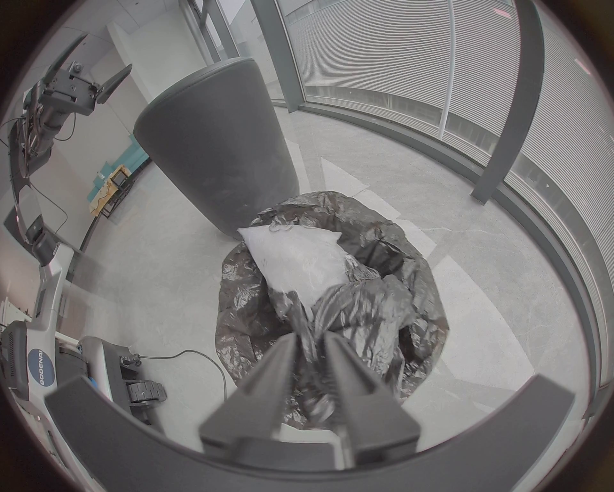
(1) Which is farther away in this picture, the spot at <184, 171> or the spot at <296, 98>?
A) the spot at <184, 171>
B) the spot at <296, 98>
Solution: B
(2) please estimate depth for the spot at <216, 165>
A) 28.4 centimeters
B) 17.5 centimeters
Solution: A
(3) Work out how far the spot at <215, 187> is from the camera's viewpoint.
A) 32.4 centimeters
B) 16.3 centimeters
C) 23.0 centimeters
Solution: A
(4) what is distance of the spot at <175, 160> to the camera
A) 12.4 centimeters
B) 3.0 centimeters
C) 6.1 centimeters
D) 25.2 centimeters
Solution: D
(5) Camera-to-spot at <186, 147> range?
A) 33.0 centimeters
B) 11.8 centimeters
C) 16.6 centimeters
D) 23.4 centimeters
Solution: D
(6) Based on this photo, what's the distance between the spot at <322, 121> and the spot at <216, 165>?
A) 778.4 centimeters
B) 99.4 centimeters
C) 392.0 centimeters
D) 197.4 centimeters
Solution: B
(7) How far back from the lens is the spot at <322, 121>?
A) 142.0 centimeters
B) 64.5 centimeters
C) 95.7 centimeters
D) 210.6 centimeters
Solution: C
